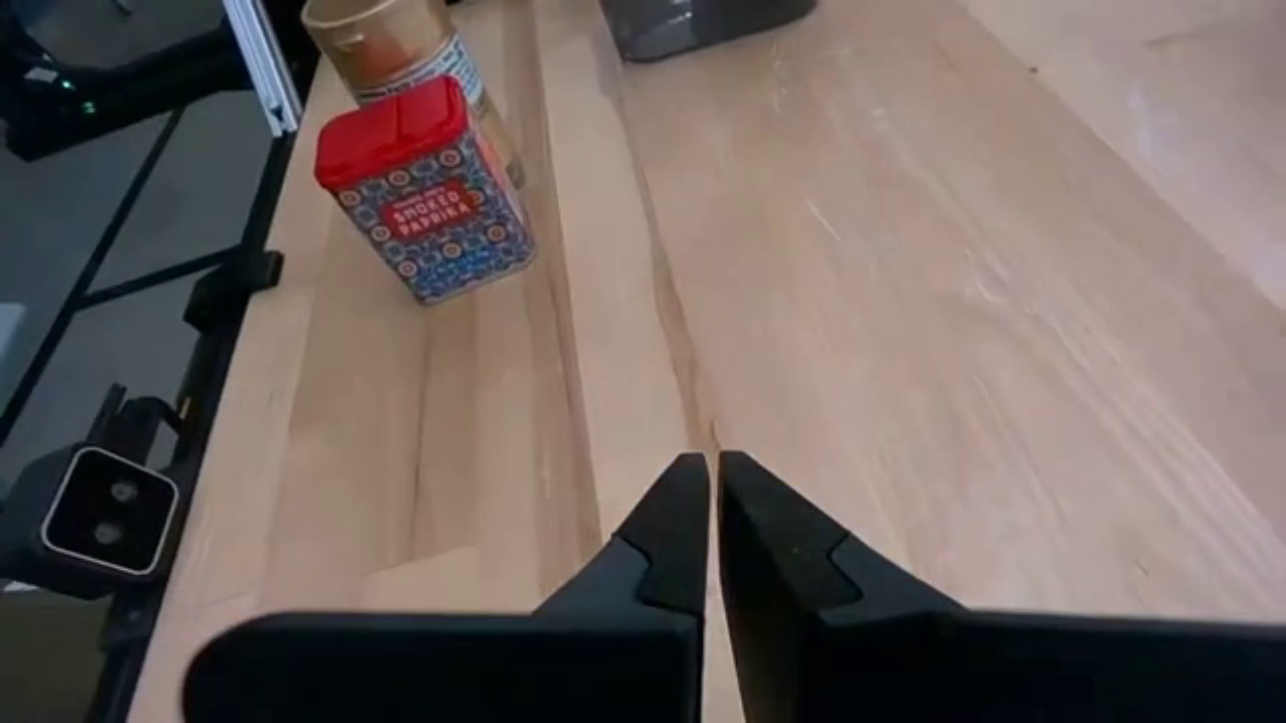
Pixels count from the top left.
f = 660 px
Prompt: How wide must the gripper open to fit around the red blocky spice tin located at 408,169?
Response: 6.6 centimetres

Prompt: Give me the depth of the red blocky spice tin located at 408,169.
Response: 26.3 centimetres

